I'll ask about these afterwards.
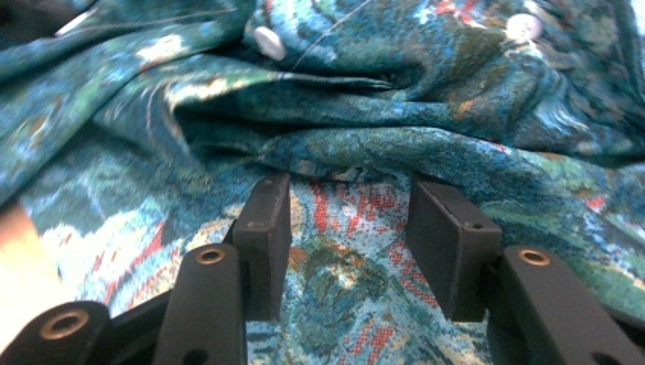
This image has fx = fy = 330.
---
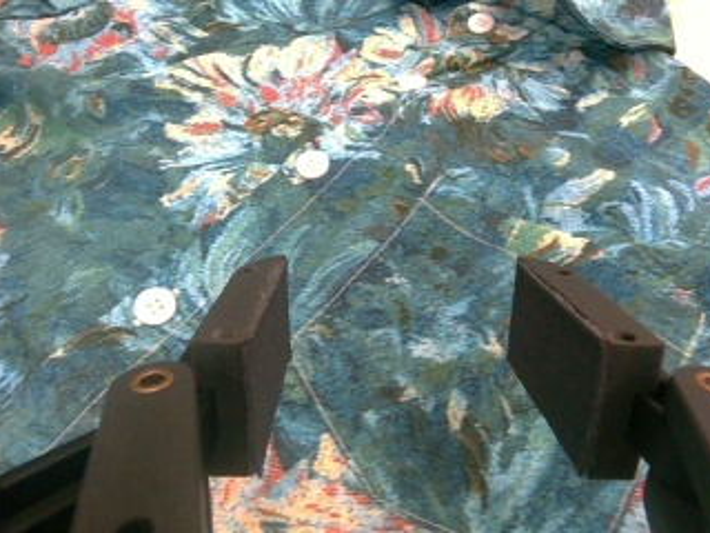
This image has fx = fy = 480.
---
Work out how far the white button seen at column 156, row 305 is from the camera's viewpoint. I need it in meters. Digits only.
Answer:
0.159
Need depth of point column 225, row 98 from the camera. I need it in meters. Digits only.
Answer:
0.210
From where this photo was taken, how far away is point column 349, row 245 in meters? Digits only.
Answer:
0.176
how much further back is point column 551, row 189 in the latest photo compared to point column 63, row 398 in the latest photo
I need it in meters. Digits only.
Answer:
0.037
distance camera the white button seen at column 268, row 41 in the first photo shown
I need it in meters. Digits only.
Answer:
0.095
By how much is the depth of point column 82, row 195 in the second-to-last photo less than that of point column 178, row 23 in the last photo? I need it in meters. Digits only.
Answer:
0.154
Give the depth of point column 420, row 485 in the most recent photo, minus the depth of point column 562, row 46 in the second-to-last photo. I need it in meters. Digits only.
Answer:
0.032
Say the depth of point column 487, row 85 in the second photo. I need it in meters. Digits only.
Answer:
0.212
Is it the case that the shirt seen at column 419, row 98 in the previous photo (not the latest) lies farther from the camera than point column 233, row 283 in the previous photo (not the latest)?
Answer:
Yes.
